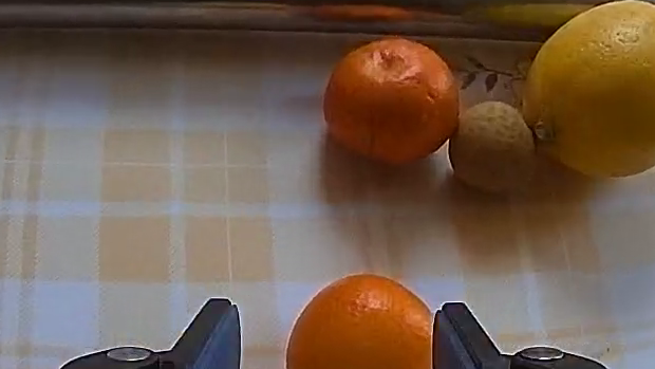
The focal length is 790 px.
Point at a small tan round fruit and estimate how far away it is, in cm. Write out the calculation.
Location: (490, 154)
Opposite edges: (492, 100), (492, 192)
Apparent size = 192 - 100 = 92 px
Real size ≈ 2.8 cm
Distance from the camera = focal length * real size / apparent size = 790 * 2.8 / 92 = 24.0 cm
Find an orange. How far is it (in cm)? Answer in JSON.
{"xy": [360, 335], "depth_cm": 18.6}
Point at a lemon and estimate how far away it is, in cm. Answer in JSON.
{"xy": [619, 88], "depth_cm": 22.4}
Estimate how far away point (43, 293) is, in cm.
20.6
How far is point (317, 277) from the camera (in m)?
0.22
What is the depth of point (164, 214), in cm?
22.5
